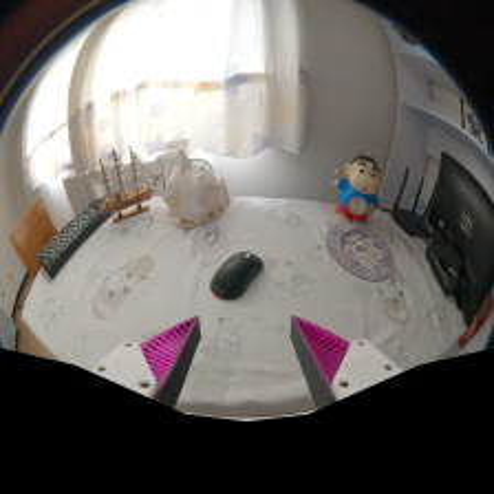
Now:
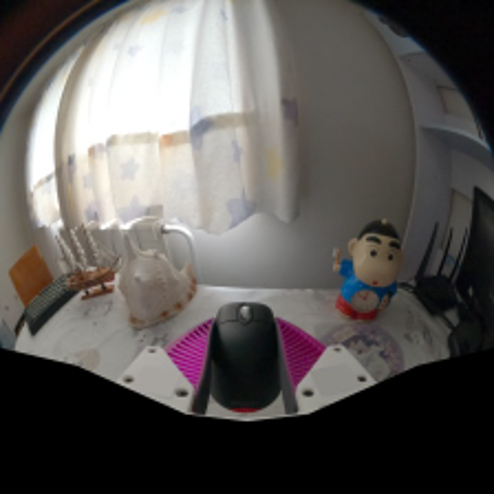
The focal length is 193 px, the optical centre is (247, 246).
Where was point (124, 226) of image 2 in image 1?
[149, 158]
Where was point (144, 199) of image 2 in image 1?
[168, 135]
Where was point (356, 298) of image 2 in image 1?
[351, 204]
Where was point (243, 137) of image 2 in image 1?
[264, 91]
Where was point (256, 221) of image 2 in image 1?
[268, 153]
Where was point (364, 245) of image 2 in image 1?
[356, 166]
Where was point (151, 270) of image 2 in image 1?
[204, 175]
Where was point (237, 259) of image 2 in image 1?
[248, 185]
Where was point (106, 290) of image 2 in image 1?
[142, 209]
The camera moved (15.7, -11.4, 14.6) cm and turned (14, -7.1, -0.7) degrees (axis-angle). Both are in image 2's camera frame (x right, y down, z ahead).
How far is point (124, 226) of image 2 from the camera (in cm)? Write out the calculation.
Same point in image 1: (149, 158)
Lens distortion: too large to triangulate
Depth by eye ≈ 63.5 cm
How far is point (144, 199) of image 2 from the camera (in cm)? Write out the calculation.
Same point in image 1: (168, 135)
Lens distortion: too large to triangulate
Depth by eye ≈ 66.3 cm
